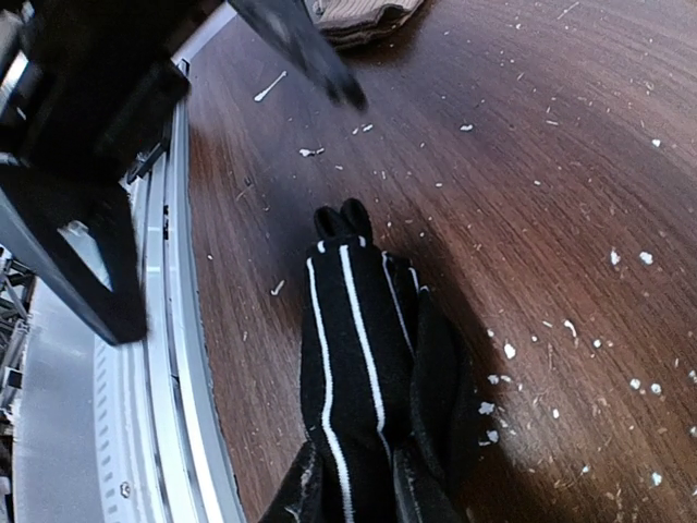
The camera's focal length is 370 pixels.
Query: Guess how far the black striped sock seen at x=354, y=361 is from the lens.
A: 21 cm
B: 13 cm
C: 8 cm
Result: C: 8 cm
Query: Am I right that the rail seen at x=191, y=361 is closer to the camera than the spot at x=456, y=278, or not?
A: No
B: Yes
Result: A: No
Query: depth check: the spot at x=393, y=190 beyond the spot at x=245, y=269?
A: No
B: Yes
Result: A: No
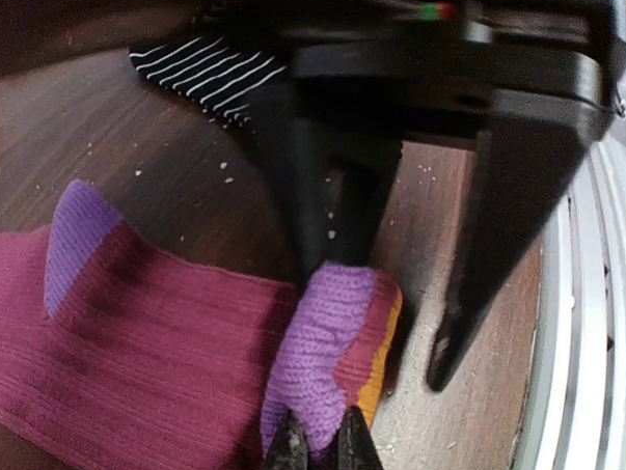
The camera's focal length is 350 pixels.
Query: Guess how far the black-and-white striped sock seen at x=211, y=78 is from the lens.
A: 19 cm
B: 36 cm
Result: A: 19 cm
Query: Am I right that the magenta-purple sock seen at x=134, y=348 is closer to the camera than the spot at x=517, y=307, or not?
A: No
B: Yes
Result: B: Yes
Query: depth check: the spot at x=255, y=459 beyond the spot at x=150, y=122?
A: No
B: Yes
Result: A: No
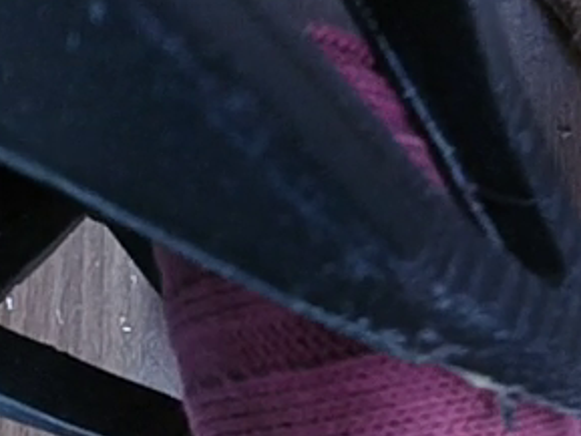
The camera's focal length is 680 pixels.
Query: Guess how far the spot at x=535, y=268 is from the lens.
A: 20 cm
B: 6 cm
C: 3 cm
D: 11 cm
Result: B: 6 cm
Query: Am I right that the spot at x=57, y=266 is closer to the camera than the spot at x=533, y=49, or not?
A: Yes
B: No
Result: B: No
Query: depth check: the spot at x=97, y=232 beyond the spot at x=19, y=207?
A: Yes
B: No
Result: A: Yes
